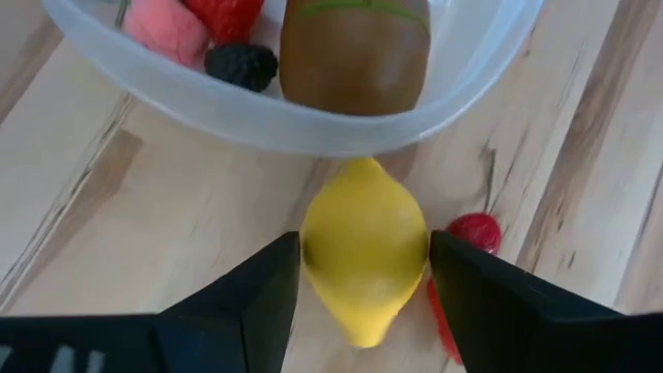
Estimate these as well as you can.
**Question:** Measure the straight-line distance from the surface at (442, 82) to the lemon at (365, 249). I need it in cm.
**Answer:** Measured in 3D, the distance from the surface at (442, 82) to the lemon at (365, 249) is 9.1 cm.

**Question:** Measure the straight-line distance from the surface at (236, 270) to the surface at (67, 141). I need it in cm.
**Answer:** Measured in 3D, the distance from the surface at (236, 270) to the surface at (67, 141) is 11.4 cm.

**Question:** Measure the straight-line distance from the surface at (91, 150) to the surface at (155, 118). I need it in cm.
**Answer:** Measured in 3D, the distance from the surface at (91, 150) to the surface at (155, 118) is 2.9 cm.

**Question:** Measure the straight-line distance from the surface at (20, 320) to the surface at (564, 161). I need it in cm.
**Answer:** Measured in 3D, the distance from the surface at (20, 320) to the surface at (564, 161) is 17.8 cm.

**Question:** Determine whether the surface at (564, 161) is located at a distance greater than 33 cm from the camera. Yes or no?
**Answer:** No.

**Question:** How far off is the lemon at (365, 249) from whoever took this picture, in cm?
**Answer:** Judging by eye, the lemon at (365, 249) is 9.5 cm from the camera.

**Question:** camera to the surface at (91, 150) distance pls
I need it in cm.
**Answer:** Looking through the camera, the surface at (91, 150) is about 13.8 cm away.

